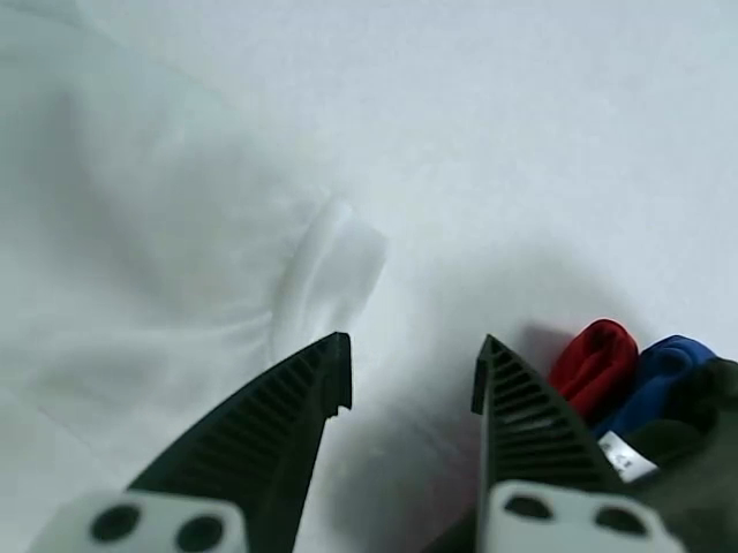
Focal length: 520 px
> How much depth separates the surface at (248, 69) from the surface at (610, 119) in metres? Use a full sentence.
The depth gap between the surface at (248, 69) and the farther surface at (610, 119) is 0.052 meters.
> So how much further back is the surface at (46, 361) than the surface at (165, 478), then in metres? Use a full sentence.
Measured from the camera, the surface at (46, 361) sits behind the surface at (165, 478) by 0.074 meters.
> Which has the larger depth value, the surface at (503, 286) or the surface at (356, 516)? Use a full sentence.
Ranking the surface at (503, 286) and the surface at (356, 516) by depth, the farther comes out as the surface at (503, 286).
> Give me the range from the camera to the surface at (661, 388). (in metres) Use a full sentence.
Seen from the camera, the surface at (661, 388) lies at a depth of 0.168 meters.
